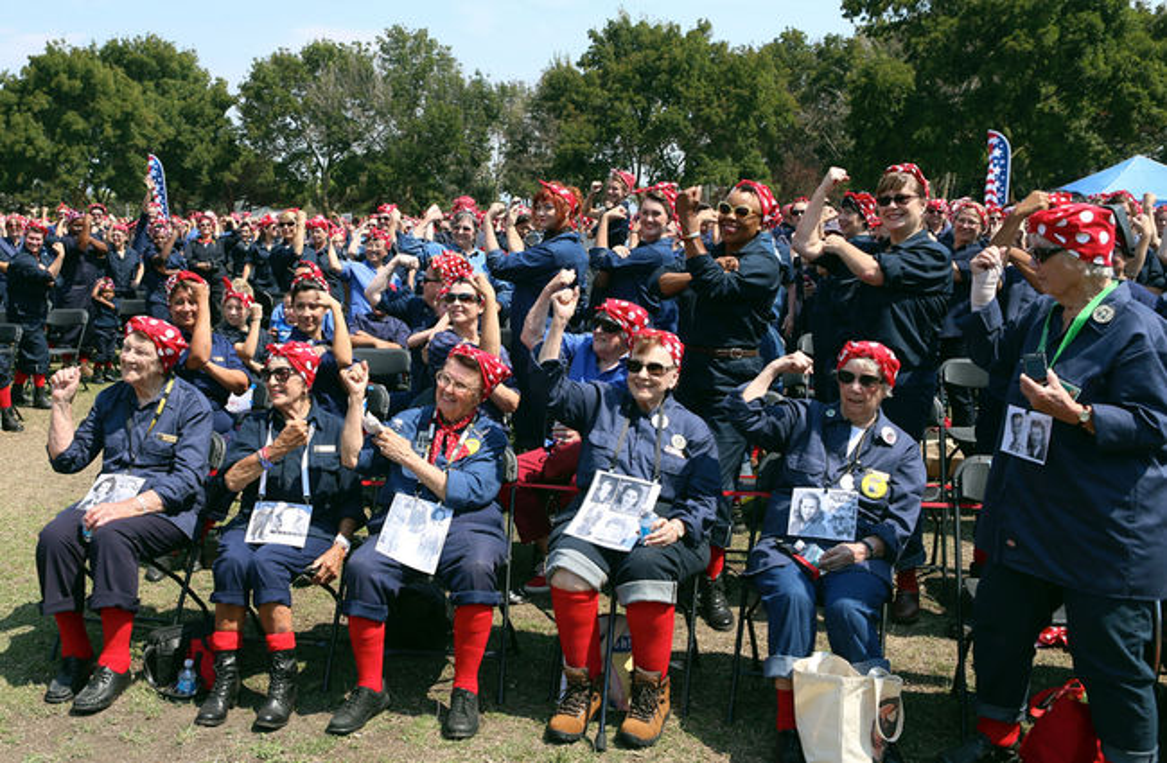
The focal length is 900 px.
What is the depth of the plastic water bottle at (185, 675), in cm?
441.0
